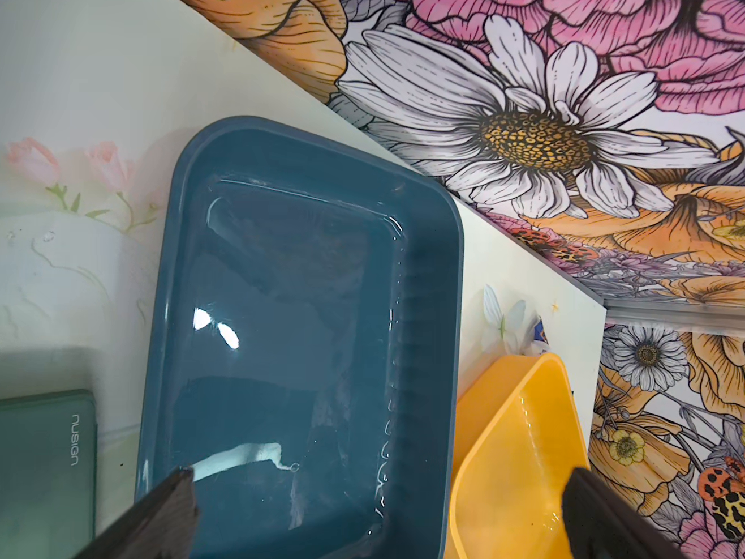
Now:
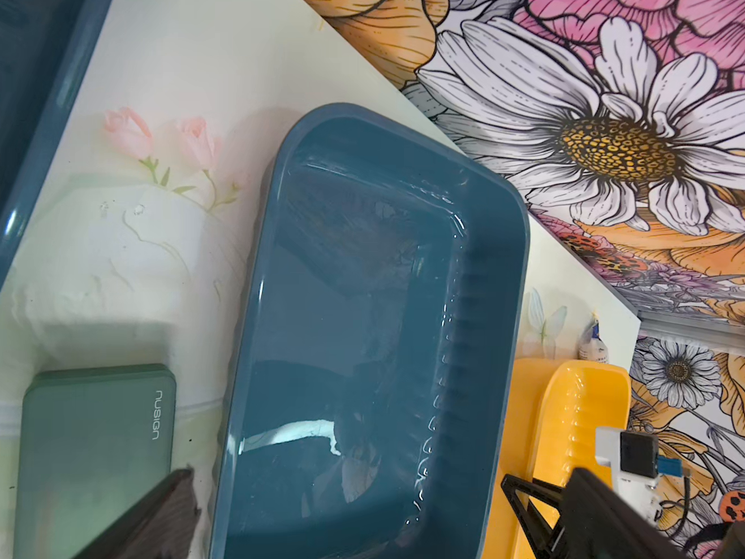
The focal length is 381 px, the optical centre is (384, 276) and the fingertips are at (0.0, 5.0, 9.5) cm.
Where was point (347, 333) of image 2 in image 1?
[288, 344]
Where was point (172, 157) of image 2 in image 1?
[83, 182]
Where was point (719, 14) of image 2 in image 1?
[580, 4]
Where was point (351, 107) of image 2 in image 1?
[253, 119]
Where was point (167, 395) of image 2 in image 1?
[85, 418]
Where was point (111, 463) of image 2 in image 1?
[28, 494]
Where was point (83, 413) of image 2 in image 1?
out of view
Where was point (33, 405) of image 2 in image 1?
out of view
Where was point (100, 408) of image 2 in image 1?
[11, 438]
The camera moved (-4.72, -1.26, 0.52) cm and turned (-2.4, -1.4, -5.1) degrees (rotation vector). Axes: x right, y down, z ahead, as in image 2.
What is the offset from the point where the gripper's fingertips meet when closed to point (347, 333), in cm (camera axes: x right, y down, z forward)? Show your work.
Same point in image 1: (288, 344)
Lens distortion: small
Without the rotation = (288, 344) rotated by (2.4, 1.4, 5.1) degrees = (294, 319)
Disparity in x = 294 - 347 = -53 px
Pixels from centre = 294 - 384 = -90 px
Depth = (focal length * move right - pixels from centre * move ahead) / disparity = (381 * (-4.72) - (-90) * 0.52) / (-53) = (-1798.32 - (-46.8)) / (-53) = -1751.52 / (-53) = 33.0 cm
Right of the camera ~ -3.2 cm
Down from the camera ~ 4.7 cm
Offset = (right, down, depth) - fingertips = (-3.2, 4.7, 33.0) - (0.0, 5.0, 9.5) = (-3.2, -0.3, 23.5) cm
Between the fingers? no
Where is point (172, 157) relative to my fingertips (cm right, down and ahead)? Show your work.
Same point in image 1: (83, 182)
Lens distortion: small
Without the rotation = (83, 182) rotated by (2.4, 1.4, 5.1) degrees = (104, 141)
Disparity in x = 104 - 172 = -68 px
Pixels from centre = 104 - 384 = -280 px
Depth = (focal length * move right - pixels from centre * move ahead) / disparity = (381 * (-4.72) - (-280) * 0.52) / (-68) = (-1798.32 - (-145.6)) / (-68) = -1652.72 / (-68) = 24.3 cm
Right of the camera ~ -13.5 cm
Down from the camera ~ -7.1 cm
Offset = (right, down, depth) - fingertips = (-13.5, -7.1, 24.3) - (0.0, 5.0, 9.5) = (-13.5, -12.1, 14.8) cm
Between the fingers? no
